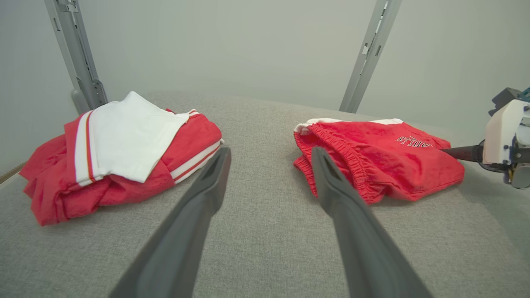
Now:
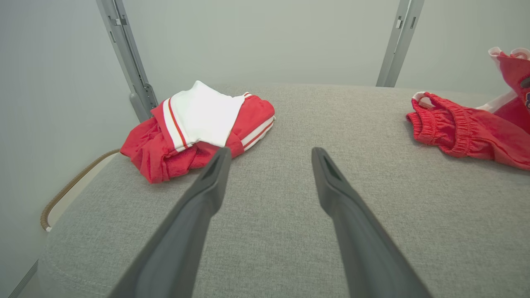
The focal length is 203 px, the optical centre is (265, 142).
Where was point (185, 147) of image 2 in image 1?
[92, 180]
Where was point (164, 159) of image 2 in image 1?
[60, 195]
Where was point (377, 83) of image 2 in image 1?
[341, 107]
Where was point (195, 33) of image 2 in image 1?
[156, 32]
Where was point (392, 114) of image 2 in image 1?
hidden
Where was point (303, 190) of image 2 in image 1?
[238, 239]
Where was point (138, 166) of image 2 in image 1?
[31, 199]
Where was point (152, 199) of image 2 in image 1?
[44, 244]
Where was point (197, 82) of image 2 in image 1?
[131, 93]
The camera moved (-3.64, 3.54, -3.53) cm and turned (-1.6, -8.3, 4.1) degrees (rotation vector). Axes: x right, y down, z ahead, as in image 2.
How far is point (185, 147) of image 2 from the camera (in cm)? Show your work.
In image 1: (92, 180)
Lens distortion: too large to triangulate
Estimated depth: about 24.3 cm
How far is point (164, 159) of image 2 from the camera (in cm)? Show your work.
In image 1: (60, 195)
Lens distortion: too large to triangulate
Estimated depth: about 23.6 cm
